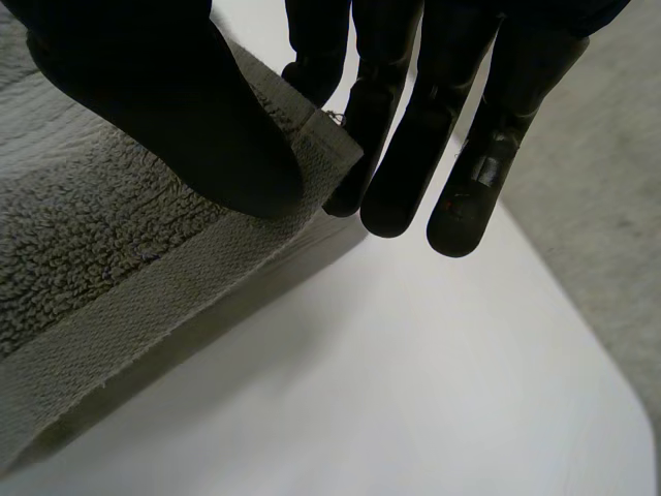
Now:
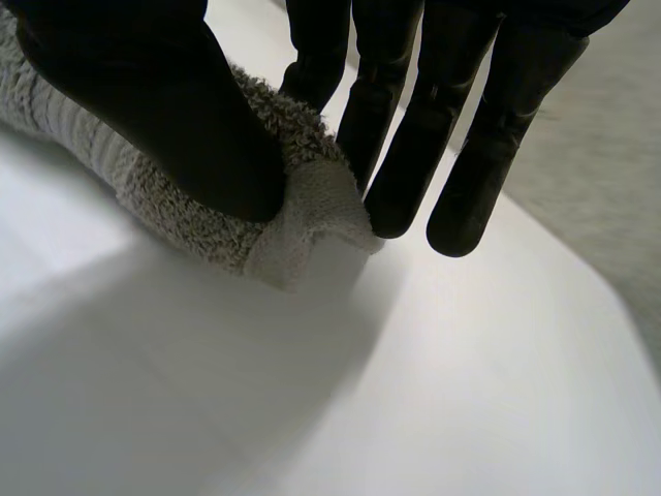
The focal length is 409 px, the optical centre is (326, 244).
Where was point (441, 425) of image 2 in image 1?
out of view
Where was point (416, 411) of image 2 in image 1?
out of view
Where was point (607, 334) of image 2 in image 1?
[619, 479]
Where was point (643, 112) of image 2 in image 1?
out of view
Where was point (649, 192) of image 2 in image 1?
out of view
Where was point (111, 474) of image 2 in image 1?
out of view
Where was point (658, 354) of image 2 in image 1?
out of view
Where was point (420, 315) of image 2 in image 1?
[420, 444]
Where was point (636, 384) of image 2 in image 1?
out of view
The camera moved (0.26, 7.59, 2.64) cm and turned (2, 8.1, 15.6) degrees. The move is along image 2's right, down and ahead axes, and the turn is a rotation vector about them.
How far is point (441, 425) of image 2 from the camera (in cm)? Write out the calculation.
Same point in image 1: out of view, so can't triangulate
Depth ≈ 17.6 cm
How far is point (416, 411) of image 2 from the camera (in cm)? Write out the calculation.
Same point in image 1: out of view, so can't triangulate
Depth ≈ 17.2 cm
